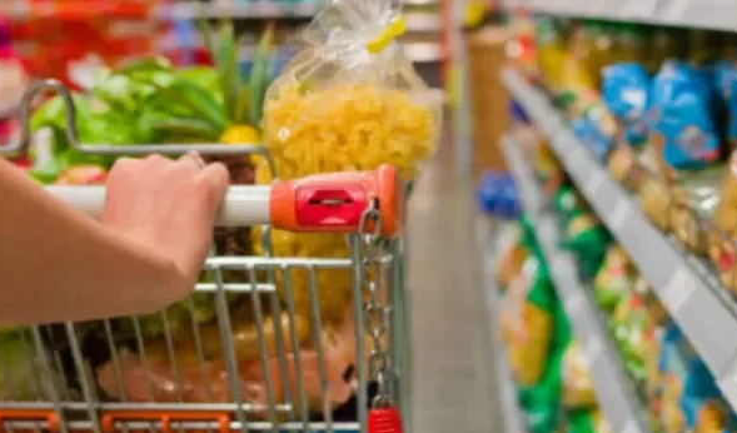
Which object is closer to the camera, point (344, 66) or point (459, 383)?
point (344, 66)

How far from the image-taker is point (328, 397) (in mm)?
1024

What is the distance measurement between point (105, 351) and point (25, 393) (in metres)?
0.10

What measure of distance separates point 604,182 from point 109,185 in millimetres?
1407

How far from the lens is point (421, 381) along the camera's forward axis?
2996 millimetres

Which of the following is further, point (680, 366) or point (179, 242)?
point (680, 366)

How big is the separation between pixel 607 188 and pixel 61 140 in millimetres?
1120

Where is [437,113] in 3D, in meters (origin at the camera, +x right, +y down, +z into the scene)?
(0.08, -0.12, 1.08)

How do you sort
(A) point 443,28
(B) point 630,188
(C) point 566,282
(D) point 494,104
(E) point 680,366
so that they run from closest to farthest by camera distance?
(E) point 680,366, (B) point 630,188, (C) point 566,282, (D) point 494,104, (A) point 443,28

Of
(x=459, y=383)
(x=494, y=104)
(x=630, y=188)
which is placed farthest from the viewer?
(x=494, y=104)

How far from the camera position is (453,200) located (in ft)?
18.3

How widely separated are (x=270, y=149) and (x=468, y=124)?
4.32m

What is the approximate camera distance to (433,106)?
106 cm

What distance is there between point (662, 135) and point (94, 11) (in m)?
3.63

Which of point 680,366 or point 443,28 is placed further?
point 443,28

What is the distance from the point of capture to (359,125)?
0.99m

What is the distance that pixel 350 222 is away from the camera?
0.82 meters

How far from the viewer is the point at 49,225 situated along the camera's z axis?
0.56 meters

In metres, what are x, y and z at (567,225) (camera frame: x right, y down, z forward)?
(0.55, 0.03, 2.60)

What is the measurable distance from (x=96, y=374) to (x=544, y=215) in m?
2.10

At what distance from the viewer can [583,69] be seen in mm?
2660

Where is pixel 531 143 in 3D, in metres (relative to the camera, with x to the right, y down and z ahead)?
(0.63, -0.28, 3.62)

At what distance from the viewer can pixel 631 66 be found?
2.03 m
